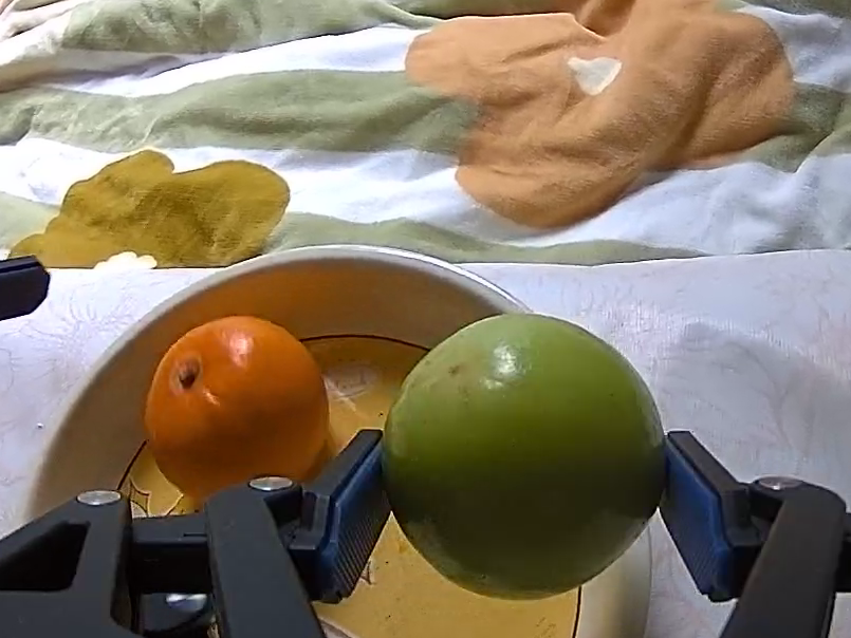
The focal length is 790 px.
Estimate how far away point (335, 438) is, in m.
0.24
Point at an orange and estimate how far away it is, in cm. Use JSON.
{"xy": [239, 410], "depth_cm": 20.7}
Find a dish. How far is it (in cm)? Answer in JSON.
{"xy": [126, 361], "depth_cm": 24.3}
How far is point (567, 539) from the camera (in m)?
0.12
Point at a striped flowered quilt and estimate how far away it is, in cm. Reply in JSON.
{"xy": [509, 34], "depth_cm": 59.4}
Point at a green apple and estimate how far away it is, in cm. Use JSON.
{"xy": [523, 450], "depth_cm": 11.5}
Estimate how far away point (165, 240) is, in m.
0.57
